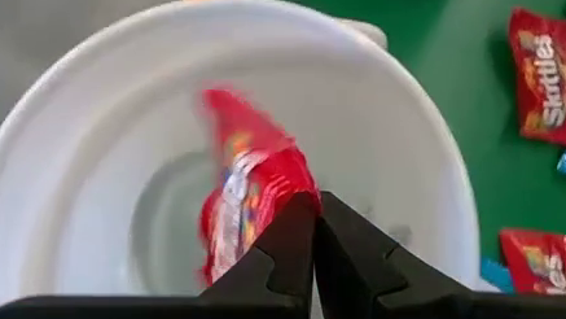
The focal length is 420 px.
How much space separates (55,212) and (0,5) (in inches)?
54.01

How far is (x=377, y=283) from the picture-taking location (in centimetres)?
6.3

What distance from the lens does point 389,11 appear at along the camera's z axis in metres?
0.27

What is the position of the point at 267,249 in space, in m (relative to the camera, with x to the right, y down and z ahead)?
(-0.003, 0.015, 0.073)

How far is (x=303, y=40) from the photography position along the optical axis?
0.475 ft

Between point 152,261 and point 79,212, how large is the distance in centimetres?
7.0

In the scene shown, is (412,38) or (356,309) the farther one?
(412,38)

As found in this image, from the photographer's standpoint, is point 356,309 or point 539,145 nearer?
point 356,309

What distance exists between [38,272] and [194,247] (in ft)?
0.31

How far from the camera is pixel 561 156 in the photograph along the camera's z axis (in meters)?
0.25

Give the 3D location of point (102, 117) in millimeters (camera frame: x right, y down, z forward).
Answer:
(-66, -16, 152)

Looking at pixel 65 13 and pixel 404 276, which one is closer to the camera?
pixel 404 276

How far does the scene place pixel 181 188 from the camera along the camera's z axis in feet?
0.76

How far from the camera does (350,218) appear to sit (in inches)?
3.47

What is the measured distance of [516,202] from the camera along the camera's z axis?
0.793ft

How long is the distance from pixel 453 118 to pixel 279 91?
0.439 ft

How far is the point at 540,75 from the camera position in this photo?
24.8 centimetres
